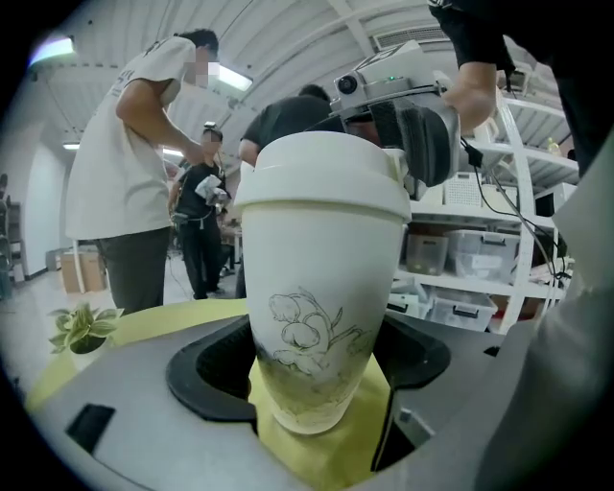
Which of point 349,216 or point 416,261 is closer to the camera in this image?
point 349,216

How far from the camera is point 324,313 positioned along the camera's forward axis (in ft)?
0.25

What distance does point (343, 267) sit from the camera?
74 mm

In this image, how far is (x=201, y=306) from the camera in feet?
0.78

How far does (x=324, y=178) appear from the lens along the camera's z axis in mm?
66

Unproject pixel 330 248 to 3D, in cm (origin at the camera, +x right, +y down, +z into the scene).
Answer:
(1.0, 0.3, 7.2)

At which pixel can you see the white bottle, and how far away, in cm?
[324, 279], 7.4 cm

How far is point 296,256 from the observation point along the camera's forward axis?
7.4cm

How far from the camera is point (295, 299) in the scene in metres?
0.08

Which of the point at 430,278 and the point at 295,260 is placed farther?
the point at 430,278

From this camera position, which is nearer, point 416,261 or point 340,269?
point 340,269

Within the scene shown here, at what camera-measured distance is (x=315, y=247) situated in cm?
7.2

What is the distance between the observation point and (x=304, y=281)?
75 millimetres

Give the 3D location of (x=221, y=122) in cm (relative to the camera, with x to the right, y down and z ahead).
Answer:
(-177.8, -241.5, 210.4)

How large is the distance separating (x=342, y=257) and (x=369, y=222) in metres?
0.02

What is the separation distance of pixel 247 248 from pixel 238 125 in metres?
3.56

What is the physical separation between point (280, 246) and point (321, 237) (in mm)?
22

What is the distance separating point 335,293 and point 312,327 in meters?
0.03
